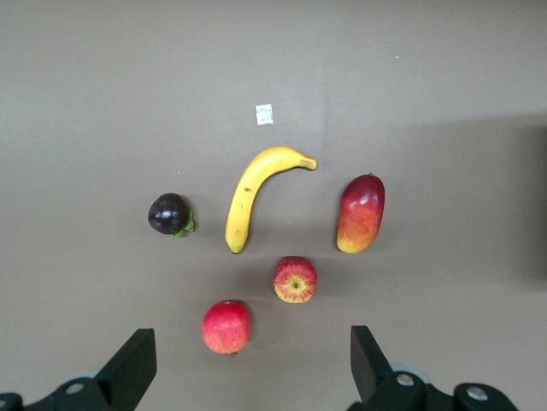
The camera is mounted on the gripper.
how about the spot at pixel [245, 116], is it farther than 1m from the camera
no
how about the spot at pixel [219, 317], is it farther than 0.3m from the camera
yes
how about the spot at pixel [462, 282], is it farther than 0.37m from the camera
yes
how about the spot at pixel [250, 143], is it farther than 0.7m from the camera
no
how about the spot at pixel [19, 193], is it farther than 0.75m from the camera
no
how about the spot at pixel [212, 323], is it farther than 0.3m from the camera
yes
